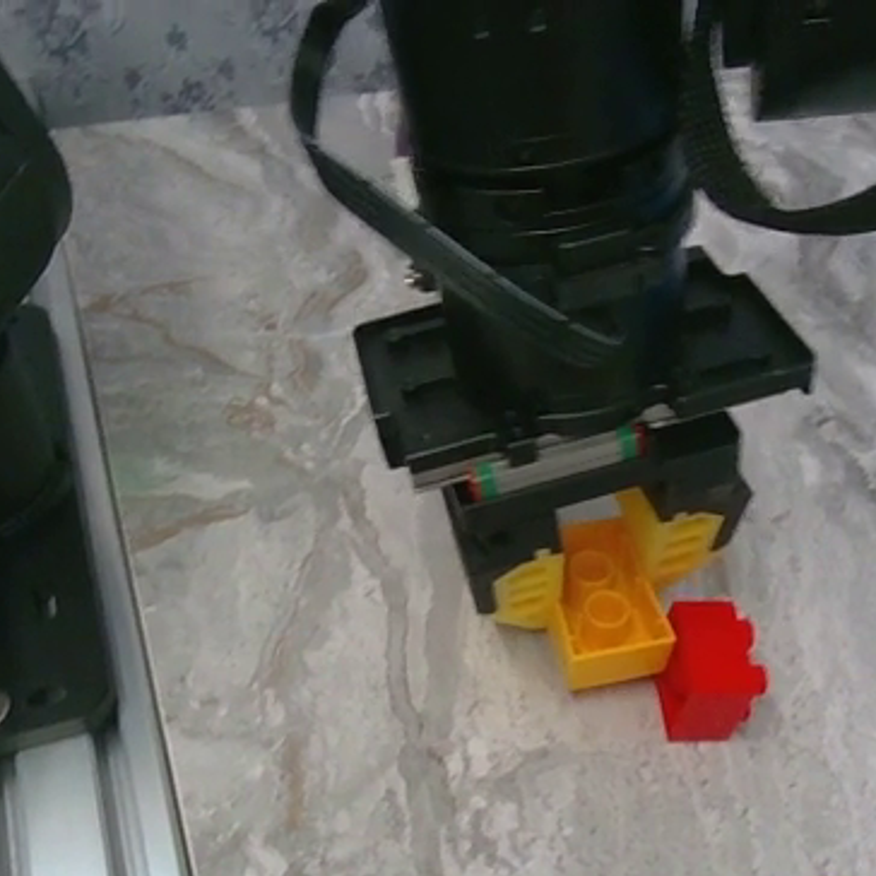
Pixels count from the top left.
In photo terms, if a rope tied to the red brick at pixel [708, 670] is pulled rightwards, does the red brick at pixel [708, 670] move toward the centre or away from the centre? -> away from the centre
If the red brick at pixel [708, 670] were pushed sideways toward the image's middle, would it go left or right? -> left
